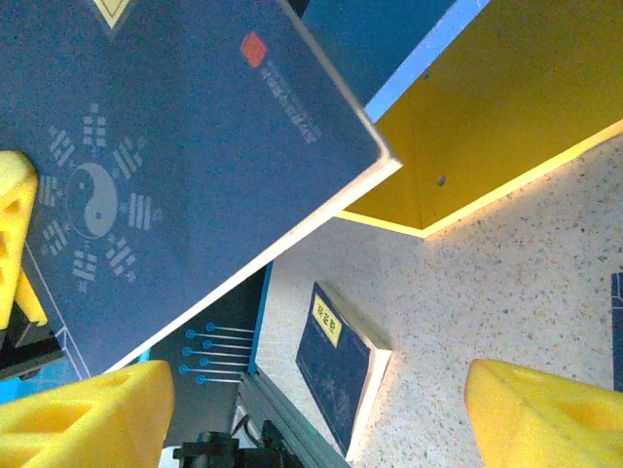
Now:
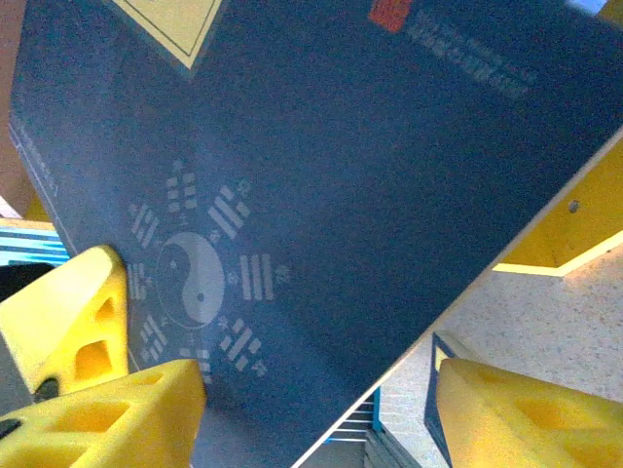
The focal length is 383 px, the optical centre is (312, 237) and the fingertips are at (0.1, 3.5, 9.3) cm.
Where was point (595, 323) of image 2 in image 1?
[440, 275]
